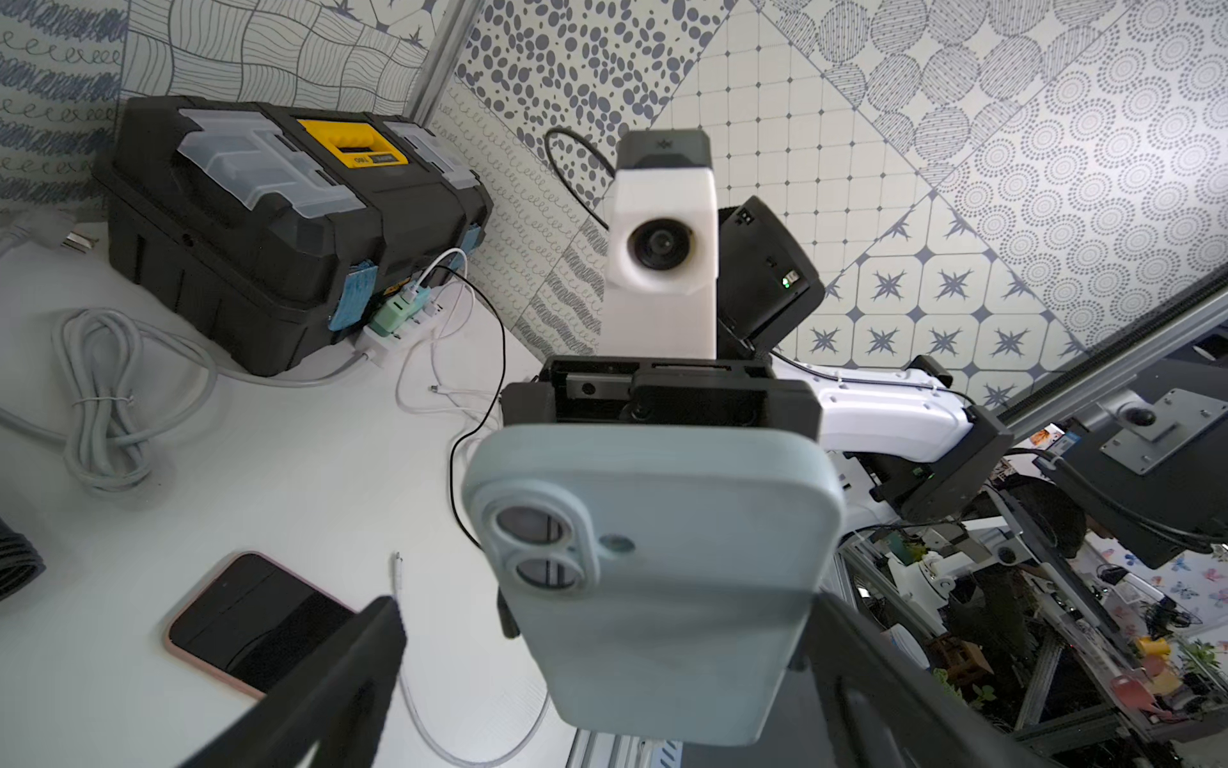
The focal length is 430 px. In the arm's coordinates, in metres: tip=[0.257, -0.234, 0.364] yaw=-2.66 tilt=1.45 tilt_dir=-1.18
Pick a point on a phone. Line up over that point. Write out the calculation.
Phone: at (258, 619)
Where the gripper would land: (606, 617)
Offset right in the picture ≈ -0.071 m
Offset up in the picture ≈ 0.117 m
Picture right, in the arm's axes = (cos(yaw), sin(yaw)) = (cos(-2.66), sin(-2.66)) = (-0.886, -0.463)
Picture up, in the arm's axes = (-sin(yaw), cos(yaw)) = (0.463, -0.886)
Move = offset right * picture right + offset up * picture up = -0.071 * (-0.886, -0.463) + 0.117 * (0.463, -0.886) = (0.117, -0.071) m
Target = tip + move = (0.257, -0.234) + (0.117, -0.071) = (0.374, -0.305) m
Distance to move = sqrt(0.117^2 + (-0.071)^2) = 0.137 m
Lined up to begin with (within 0.02 m)? 0.137 >= 0.02, so no
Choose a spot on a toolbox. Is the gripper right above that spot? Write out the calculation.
Toolbox: at (279, 214)
Where the gripper would land: (606, 617)
Offset right in the picture ≈ -0.219 m
Offset up in the picture ≈ 0.336 m
Picture right, in the arm's axes = (cos(yaw), sin(yaw)) = (cos(-2.66), sin(-2.66)) = (-0.886, -0.463)
Picture up, in the arm's axes = (-sin(yaw), cos(yaw)) = (0.463, -0.886)
Move = offset right * picture right + offset up * picture up = -0.219 * (-0.886, -0.463) + 0.336 * (0.463, -0.886) = (0.350, -0.196) m
Target = tip + move = (0.257, -0.234) + (0.350, -0.196) = (0.607, -0.430) m
Distance to move = sqrt(0.350^2 + (-0.196)^2) = 0.401 m
Lined up (within 0.02 m)? 0.401 >= 0.02, so no
